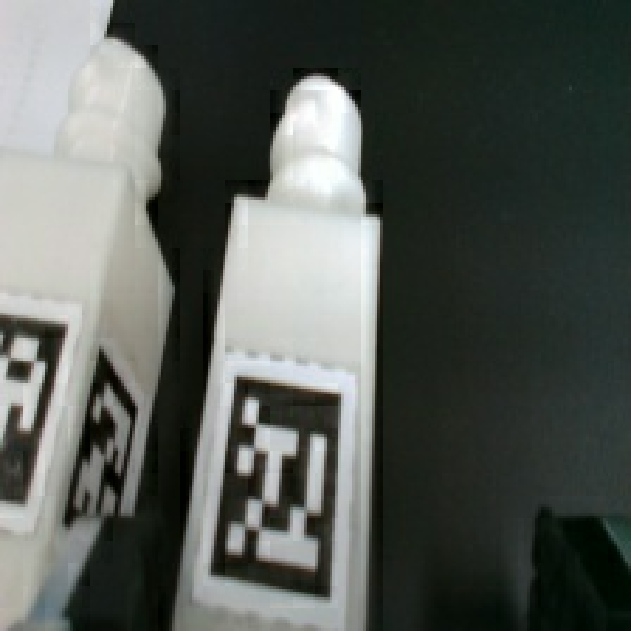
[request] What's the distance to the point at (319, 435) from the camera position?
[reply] Approximately 2.9 inches
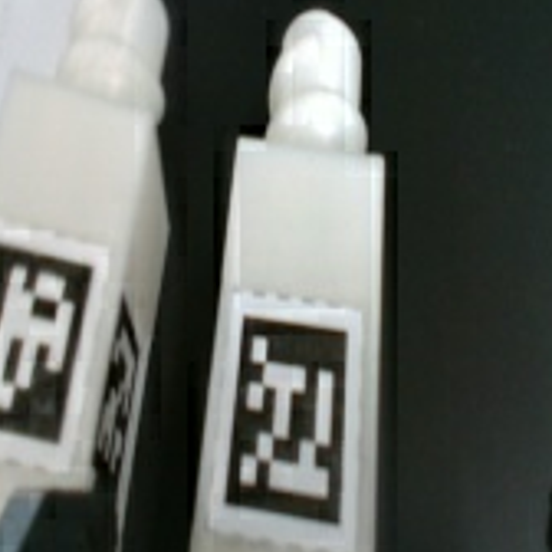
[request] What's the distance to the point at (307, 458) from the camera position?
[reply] Approximately 3.5 inches
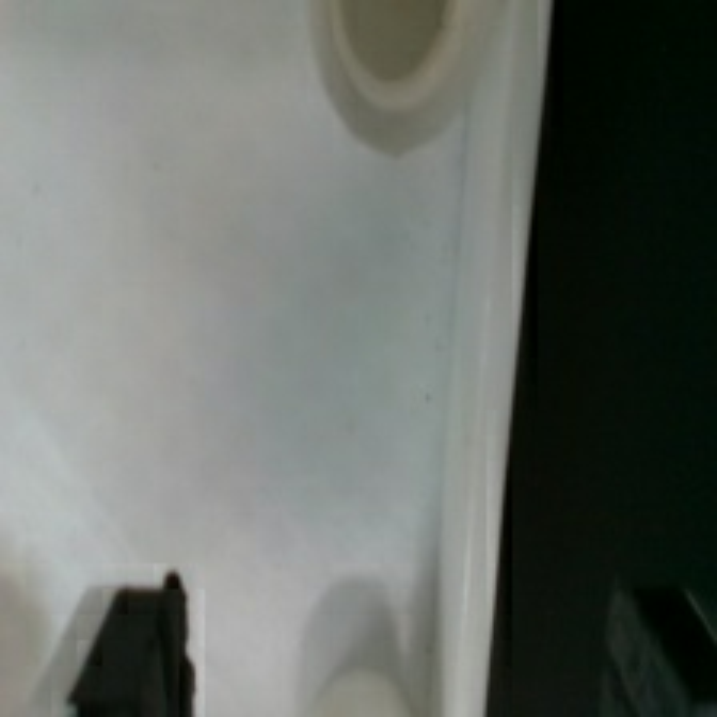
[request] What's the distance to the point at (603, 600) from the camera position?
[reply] Approximately 6.2 inches
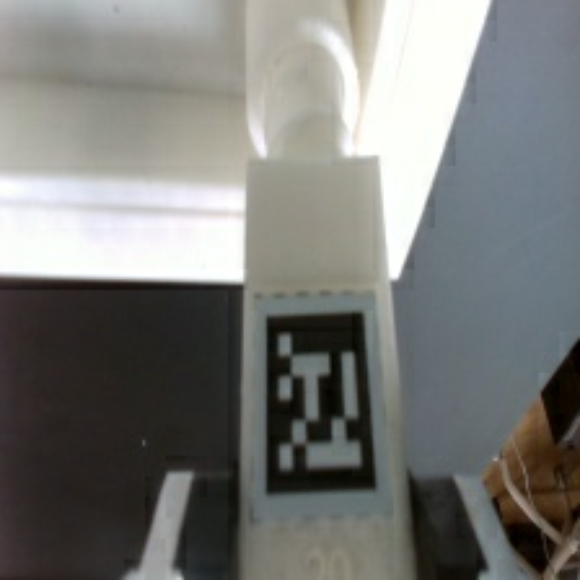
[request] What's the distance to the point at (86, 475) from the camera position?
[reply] Approximately 11.1 inches
